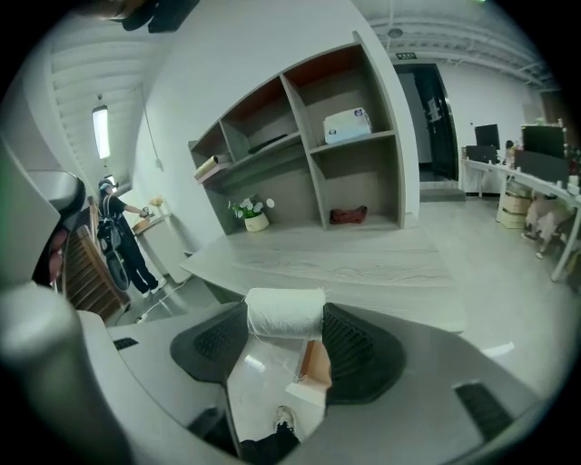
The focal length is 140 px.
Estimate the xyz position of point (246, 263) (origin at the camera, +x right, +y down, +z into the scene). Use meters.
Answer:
(-0.132, 0.094, 0.419)

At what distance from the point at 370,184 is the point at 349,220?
0.484ft

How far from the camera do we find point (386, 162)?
1.145 feet

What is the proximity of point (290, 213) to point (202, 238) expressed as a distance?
105.3 cm

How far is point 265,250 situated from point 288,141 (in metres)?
0.368

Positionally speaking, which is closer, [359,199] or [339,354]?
[339,354]

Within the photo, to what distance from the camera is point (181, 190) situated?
3.327 ft

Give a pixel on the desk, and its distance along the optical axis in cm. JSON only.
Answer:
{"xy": [363, 260], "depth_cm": 27.6}

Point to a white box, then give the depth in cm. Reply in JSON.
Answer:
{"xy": [346, 123], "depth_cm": 29.6}

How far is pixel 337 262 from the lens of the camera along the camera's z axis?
0.301 m

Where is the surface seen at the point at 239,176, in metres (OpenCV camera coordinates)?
(-0.254, -0.302, 0.657)

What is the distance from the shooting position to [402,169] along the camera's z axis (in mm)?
268

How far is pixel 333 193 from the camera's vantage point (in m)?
0.495

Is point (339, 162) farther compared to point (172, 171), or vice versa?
point (172, 171)

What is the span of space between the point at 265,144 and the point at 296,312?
18.74 inches

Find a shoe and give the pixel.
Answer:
[284,420]

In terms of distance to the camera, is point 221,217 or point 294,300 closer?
point 294,300

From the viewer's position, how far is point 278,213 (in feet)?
2.208

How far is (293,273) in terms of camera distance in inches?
12.24

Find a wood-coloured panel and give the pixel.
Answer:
[319, 363]

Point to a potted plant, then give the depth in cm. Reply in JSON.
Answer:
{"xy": [254, 216], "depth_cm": 64.5}

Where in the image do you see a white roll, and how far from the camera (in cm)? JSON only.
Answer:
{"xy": [284, 310], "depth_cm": 9.3}

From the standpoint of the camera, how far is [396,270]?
0.217m
